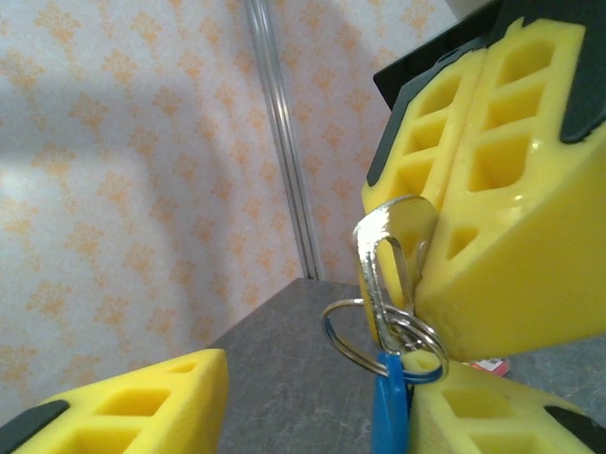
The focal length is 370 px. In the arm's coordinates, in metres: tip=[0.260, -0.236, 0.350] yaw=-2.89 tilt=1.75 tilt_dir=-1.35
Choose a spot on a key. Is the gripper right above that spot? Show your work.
Key: at (397, 228)
Where the gripper would land: below the image
Error right in the image ≈ 0.024 m
Error up in the image ≈ -0.021 m (measured in the arm's xy plane; from this camera angle, the point appears above the landing spot)
Image right, in the arm's axes = (cos(yaw), sin(yaw)) = (cos(-2.89), sin(-2.89)) = (-0.969, -0.249)
Image up, in the arm's axes = (-sin(yaw), cos(yaw)) = (0.249, -0.969)
Move = error right × image right + error up × image up = 0.024 × (-0.969, -0.249) + (-0.021) × (0.249, -0.969) = (-0.028, 0.014) m
Goal = tip + move = (0.260, -0.236) + (-0.028, 0.014) = (0.232, -0.222) m
Distance to move = √((-0.028)² + 0.014²) = 0.031 m
Lined up (within 0.02 m)? 0.031 ≥ 0.02, so no
